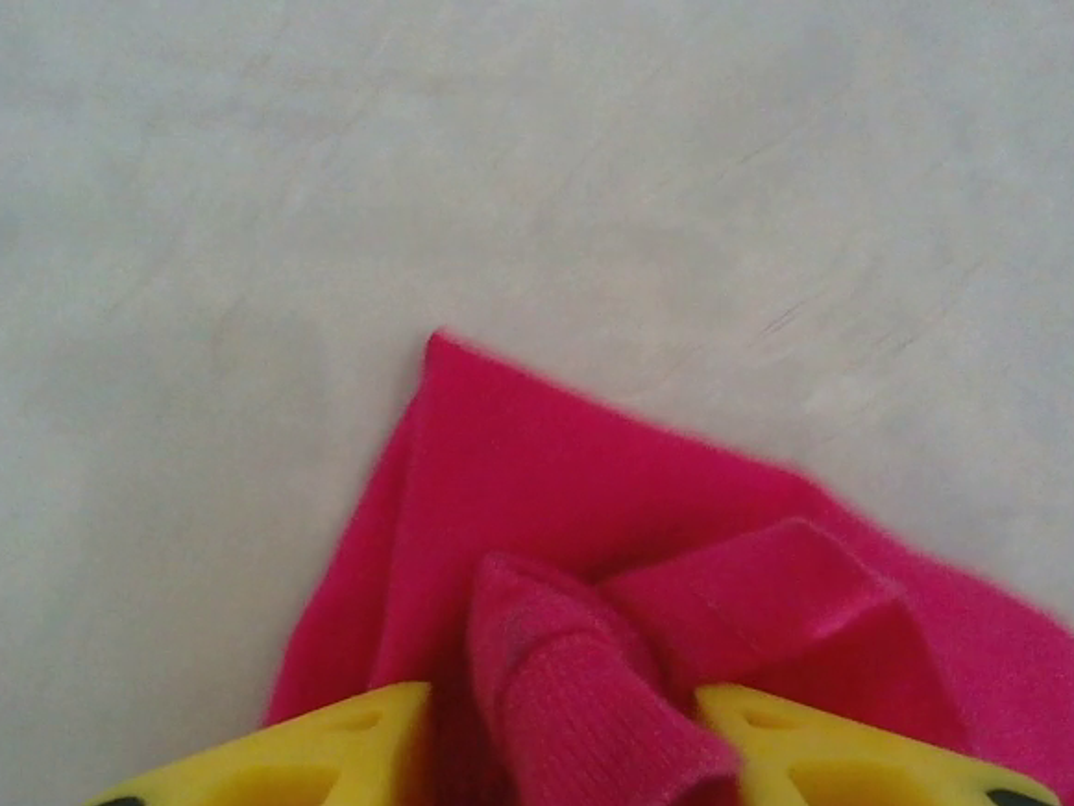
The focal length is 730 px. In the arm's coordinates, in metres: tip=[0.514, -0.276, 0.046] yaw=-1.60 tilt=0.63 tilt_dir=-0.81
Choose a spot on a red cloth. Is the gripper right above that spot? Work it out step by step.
Red cloth: pixel (555, 559)
Where the gripper would land: (510, 681)
Gap right in the picture ~ 0.002 m
Gap up in the picture ~ 0.020 m
Picture right, in the arm's axes = (cos(yaw), sin(yaw)) = (cos(-1.60), sin(-1.60)) = (-0.029, -1.000)
Picture up, in the arm's axes = (-sin(yaw), cos(yaw)) = (1.000, -0.029)
Move = gap right * picture right + gap up * picture up = 0.002 * (-0.029, -1.000) + 0.020 * (1.000, -0.029) = (0.020, -0.003) m
Target = tip + move = (0.514, -0.276) + (0.020, -0.003) = (0.534, -0.279) m
Distance to move = sqrt(0.020**2 + (-0.003)**2) = 0.02022 m
Lined up (within 0.02 m)? 0.02022 >= 0.02, so no
